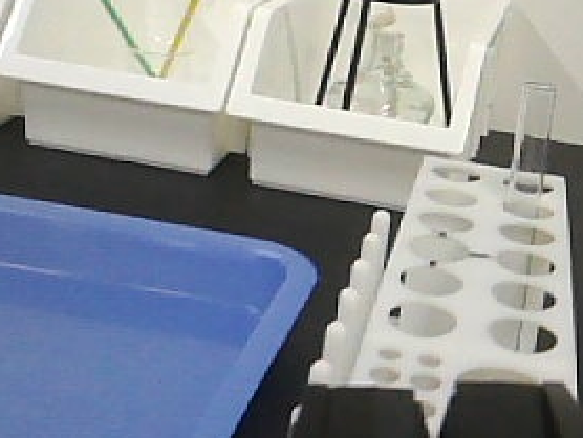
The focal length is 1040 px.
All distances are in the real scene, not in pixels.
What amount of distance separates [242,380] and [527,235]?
0.13m

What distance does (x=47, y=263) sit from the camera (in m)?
0.55

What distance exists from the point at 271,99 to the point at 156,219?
0.339ft

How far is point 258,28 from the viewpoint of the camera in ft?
2.23

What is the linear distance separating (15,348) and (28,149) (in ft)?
0.86

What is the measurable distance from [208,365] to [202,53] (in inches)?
17.54

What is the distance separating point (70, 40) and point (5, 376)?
0.35 metres

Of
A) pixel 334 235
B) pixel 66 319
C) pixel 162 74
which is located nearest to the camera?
pixel 66 319

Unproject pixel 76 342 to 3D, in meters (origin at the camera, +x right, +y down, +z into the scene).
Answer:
(-0.097, 0.057, 0.499)

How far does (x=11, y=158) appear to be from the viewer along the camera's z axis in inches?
27.89

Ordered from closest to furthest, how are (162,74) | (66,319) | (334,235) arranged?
(66,319) < (334,235) < (162,74)

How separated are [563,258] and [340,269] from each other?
0.21m

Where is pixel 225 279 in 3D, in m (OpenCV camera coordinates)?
(-0.032, 0.031, 0.533)

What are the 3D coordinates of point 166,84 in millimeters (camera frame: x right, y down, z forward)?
(-79, -86, 678)

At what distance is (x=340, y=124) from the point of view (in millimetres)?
646

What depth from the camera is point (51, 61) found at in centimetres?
69.1

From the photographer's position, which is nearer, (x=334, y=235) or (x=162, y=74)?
(x=334, y=235)

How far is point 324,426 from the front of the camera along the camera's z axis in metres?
0.10

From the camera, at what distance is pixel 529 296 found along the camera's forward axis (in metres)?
0.37

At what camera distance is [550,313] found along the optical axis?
13.80 inches

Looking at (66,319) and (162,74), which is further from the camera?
(162,74)

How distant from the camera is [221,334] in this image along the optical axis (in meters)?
0.51
